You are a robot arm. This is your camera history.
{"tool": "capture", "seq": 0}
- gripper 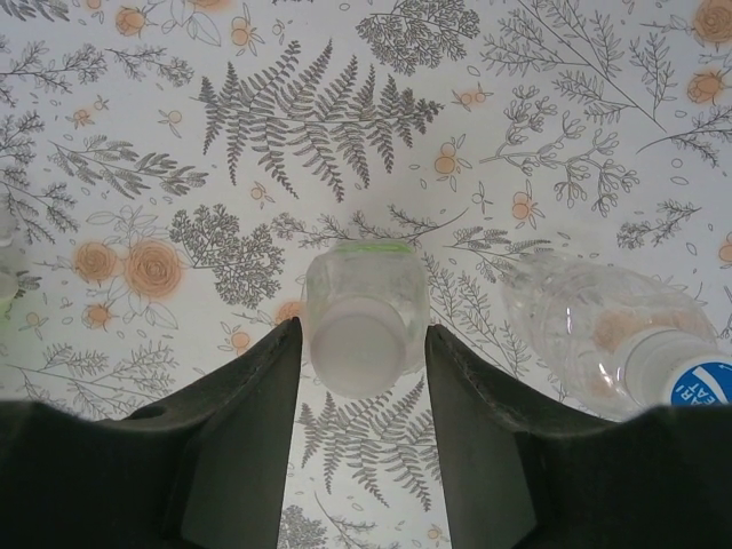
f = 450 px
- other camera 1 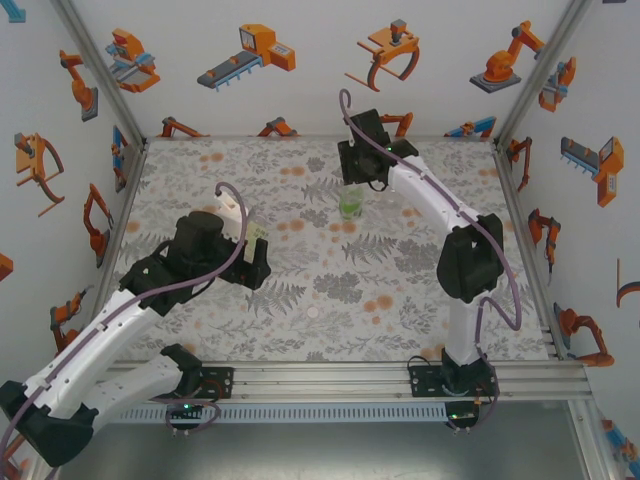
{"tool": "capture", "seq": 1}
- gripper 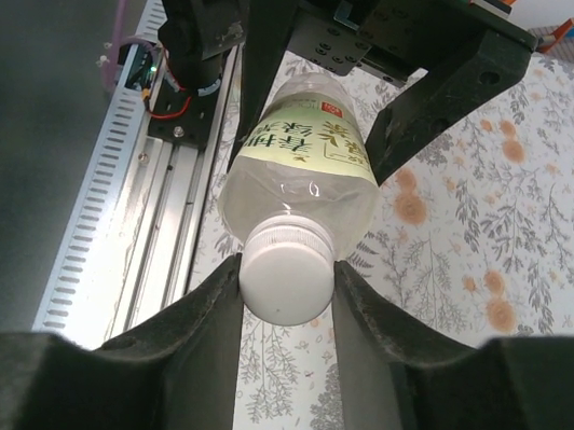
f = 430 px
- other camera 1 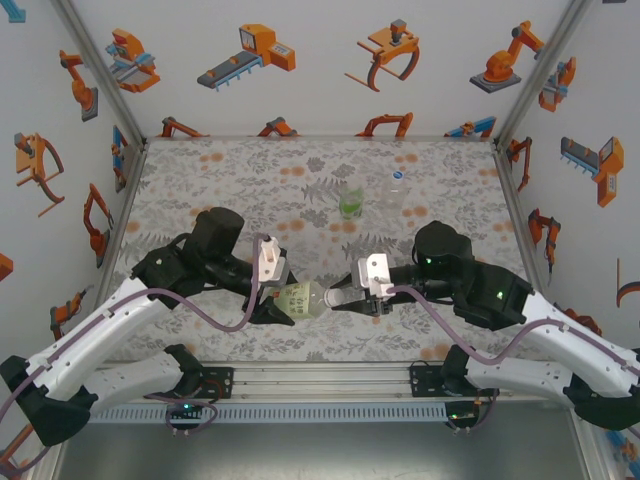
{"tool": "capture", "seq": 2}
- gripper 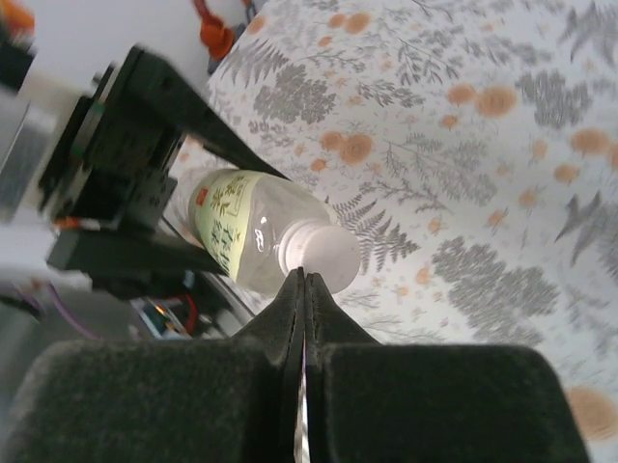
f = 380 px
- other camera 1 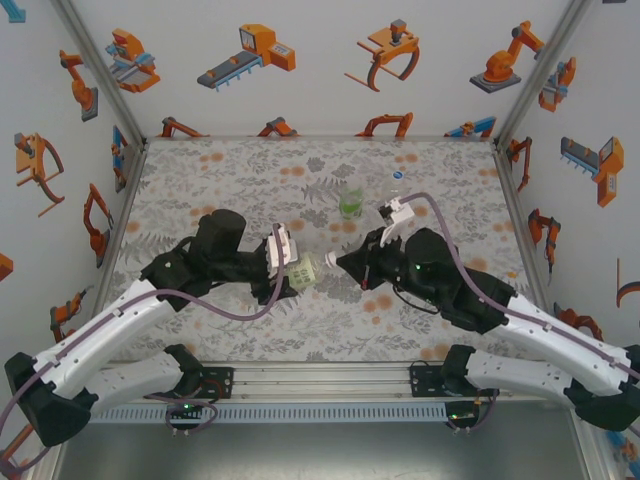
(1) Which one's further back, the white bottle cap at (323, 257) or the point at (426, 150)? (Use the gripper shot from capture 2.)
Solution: point at (426, 150)
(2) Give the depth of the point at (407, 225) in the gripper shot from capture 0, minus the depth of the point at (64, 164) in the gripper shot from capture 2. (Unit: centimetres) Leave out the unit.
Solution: 12.3
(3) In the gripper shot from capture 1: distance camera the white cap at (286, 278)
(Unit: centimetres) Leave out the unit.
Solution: 13.0
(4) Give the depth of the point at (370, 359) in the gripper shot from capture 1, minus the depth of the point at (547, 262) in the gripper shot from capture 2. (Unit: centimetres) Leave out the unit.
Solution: -28.5
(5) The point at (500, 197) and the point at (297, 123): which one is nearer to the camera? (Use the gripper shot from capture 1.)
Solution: point at (297, 123)
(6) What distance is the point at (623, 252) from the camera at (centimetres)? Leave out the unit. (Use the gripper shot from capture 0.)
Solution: 29.6
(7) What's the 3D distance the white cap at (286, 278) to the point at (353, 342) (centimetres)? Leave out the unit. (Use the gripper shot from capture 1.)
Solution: 3.8
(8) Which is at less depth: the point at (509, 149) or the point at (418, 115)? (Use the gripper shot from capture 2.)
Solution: point at (509, 149)
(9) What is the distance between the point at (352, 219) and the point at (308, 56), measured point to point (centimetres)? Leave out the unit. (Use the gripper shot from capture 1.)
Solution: 11.6
